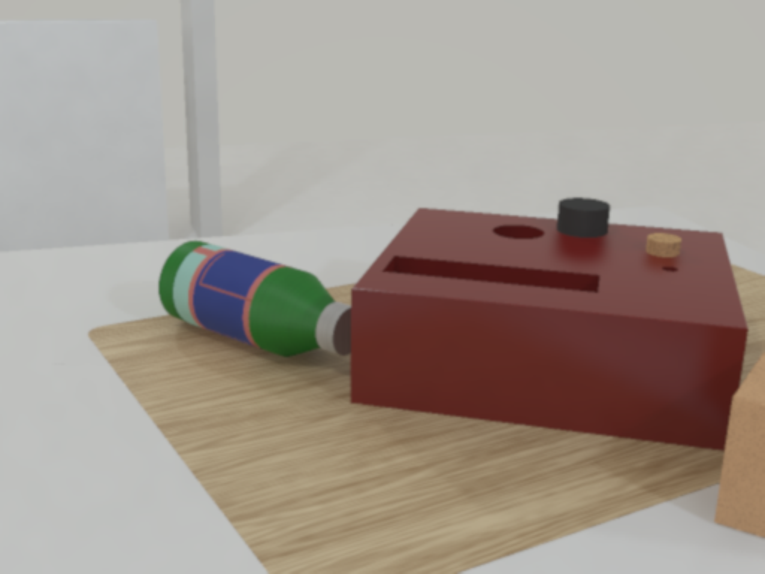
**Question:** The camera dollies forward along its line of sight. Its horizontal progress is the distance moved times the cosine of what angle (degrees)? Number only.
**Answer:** 20

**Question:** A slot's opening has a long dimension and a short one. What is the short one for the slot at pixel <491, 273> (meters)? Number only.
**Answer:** 0.032

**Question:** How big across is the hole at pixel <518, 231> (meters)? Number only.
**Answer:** 0.034

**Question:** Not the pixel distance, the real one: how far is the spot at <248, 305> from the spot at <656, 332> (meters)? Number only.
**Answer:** 0.242

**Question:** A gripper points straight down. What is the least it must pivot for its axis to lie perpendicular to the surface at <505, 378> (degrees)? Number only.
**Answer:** 90

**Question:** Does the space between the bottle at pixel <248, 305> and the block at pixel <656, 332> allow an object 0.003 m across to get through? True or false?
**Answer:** true

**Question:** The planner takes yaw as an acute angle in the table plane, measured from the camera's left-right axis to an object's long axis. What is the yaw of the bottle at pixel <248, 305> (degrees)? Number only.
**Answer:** 38

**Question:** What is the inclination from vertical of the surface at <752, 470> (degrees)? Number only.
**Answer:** 0

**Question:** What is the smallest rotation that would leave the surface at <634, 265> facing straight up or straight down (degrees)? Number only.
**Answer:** 0

